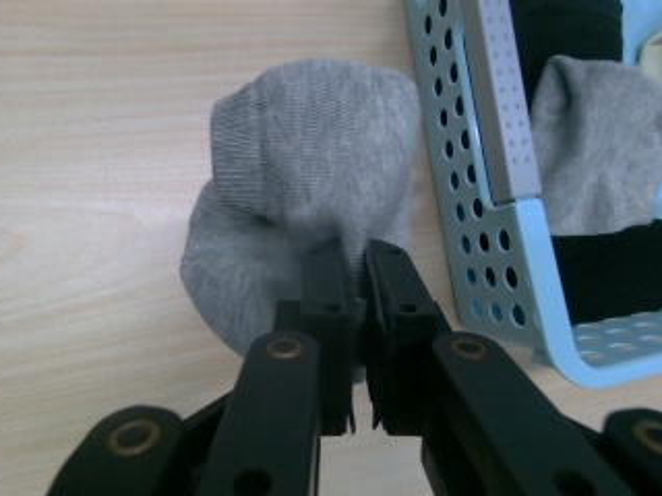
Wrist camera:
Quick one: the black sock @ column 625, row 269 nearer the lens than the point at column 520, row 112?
No.

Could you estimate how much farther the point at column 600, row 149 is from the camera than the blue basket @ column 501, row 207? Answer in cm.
Around 6.8 centimeters, I think.

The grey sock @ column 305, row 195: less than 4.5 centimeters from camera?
No.

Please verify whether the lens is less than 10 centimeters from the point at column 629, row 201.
No.

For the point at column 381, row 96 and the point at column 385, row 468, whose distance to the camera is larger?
The point at column 385, row 468.

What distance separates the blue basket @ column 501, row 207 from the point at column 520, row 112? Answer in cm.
Around 3.2 centimeters.

